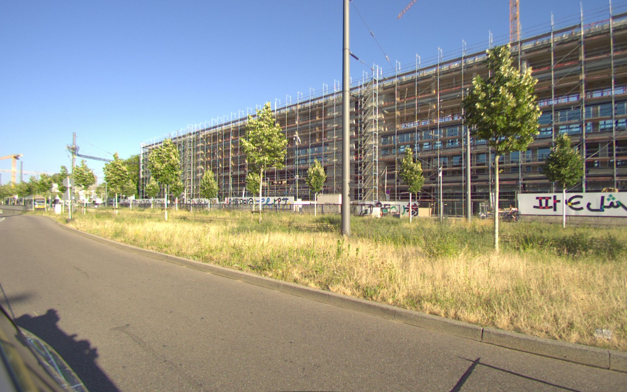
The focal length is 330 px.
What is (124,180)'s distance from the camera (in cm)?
2919

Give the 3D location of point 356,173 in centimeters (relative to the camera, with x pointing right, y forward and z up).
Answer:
(871, 5888, 366)

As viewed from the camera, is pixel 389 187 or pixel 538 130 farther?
pixel 389 187

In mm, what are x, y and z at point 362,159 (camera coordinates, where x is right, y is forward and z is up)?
(8323, 50678, 5378)

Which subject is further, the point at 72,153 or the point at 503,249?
the point at 72,153

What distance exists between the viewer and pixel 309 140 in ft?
219

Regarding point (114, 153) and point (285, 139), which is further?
point (114, 153)

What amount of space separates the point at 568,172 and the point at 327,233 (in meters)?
15.4

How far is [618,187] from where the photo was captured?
108 ft

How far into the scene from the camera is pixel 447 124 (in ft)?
142

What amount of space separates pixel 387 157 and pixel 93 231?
4290 cm

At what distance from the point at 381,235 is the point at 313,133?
164 ft

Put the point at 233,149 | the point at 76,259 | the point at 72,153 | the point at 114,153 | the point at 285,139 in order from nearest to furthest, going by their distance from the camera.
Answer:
the point at 76,259 → the point at 285,139 → the point at 114,153 → the point at 72,153 → the point at 233,149

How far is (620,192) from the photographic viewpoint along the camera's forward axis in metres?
27.9

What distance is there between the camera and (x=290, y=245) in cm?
1037

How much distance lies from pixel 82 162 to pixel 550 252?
4149cm

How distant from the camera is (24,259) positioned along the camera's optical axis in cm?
841

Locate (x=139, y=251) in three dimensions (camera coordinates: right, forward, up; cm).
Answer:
(-471, 910, -153)

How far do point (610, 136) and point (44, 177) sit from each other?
234 feet

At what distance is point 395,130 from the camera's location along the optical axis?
49.6 meters

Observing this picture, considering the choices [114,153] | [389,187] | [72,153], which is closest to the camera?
[114,153]

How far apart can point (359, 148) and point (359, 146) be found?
42 cm

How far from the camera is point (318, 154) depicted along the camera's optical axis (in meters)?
58.6
